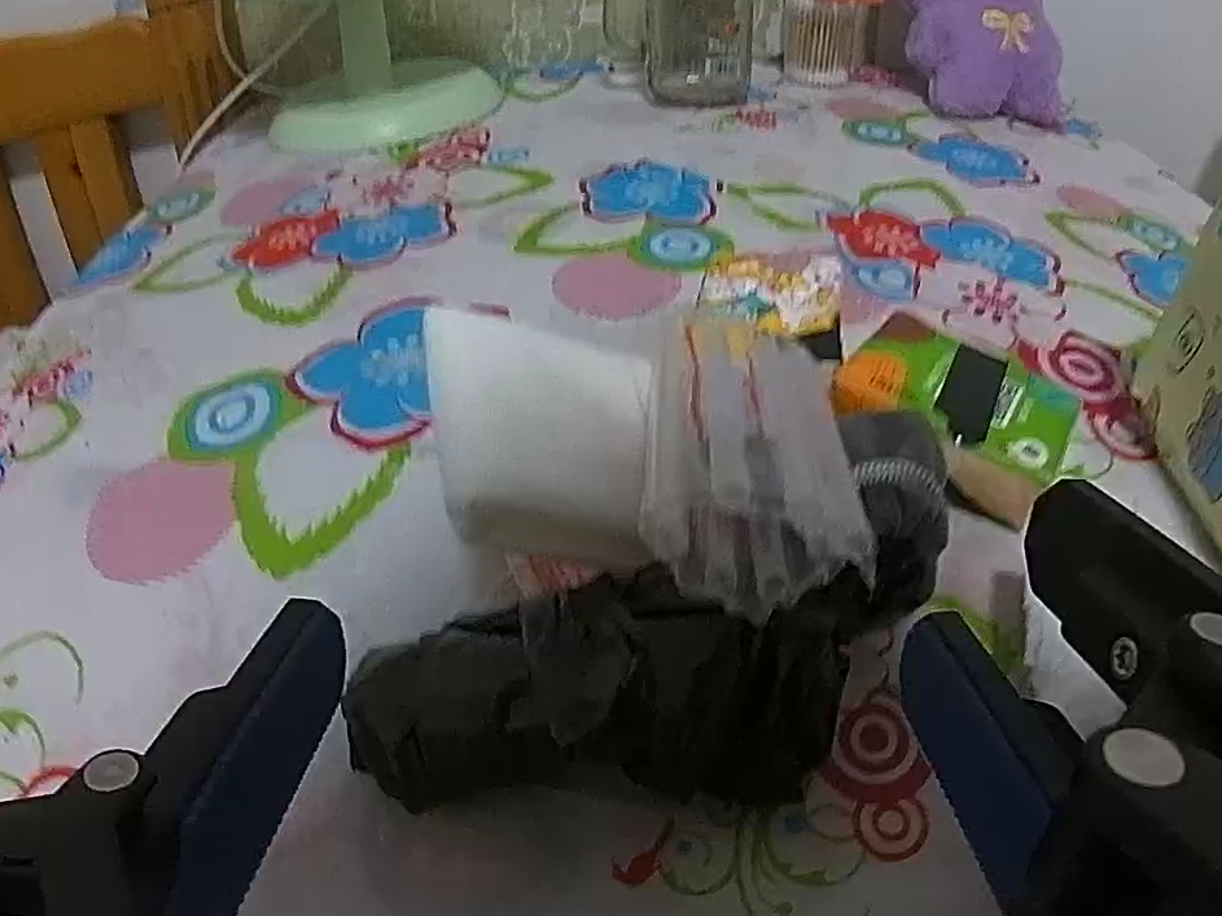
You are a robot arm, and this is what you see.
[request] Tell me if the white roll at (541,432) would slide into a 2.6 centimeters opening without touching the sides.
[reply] no
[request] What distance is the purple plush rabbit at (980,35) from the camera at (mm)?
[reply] 501
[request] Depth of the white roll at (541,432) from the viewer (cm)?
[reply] 16.8
